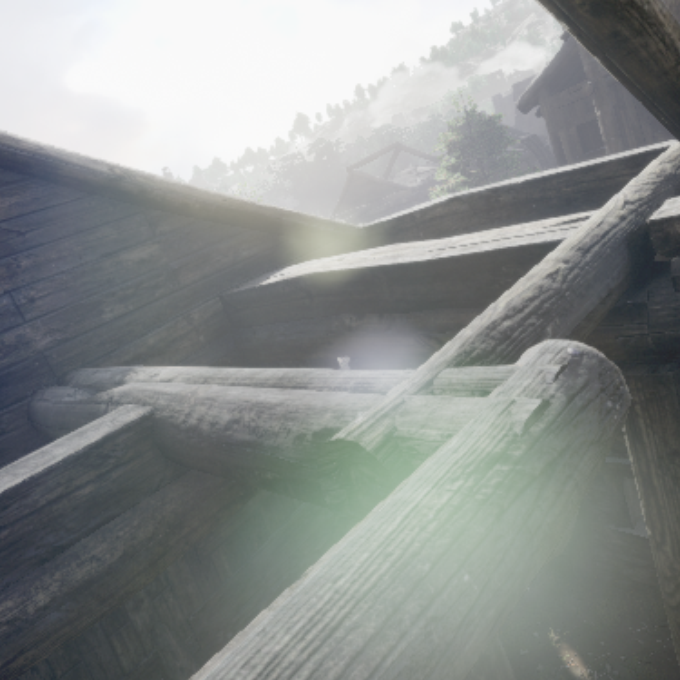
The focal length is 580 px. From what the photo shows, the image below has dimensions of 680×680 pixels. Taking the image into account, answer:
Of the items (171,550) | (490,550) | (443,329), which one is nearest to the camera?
(490,550)

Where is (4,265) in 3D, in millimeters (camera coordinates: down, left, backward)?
(-675, 2964, -5167)

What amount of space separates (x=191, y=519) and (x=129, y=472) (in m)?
0.45

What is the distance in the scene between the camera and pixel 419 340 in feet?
14.6

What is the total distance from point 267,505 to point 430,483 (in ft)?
19.4

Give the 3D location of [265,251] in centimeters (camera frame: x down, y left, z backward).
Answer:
(-110, 89, -699)

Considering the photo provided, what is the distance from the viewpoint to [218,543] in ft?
21.3

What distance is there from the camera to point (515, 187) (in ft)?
19.9

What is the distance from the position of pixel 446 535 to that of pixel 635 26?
119 inches

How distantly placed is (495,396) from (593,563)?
7600mm

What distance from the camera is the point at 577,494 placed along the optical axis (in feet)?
5.49

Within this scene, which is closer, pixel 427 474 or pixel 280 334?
pixel 427 474

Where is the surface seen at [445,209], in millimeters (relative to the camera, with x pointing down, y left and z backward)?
(-1563, -1252, -6753)

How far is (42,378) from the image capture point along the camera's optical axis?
5277 mm

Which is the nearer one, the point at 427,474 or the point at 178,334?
the point at 427,474

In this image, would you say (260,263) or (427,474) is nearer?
(427,474)

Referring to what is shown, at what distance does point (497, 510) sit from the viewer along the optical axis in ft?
4.61

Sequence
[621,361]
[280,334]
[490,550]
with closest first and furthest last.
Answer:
[490,550] → [621,361] → [280,334]

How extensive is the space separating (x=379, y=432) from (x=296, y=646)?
2.67 feet

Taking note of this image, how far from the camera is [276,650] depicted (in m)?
1.12

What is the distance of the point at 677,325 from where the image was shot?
307 centimetres

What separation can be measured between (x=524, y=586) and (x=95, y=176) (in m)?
5.48

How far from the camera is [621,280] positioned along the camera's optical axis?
2.99m
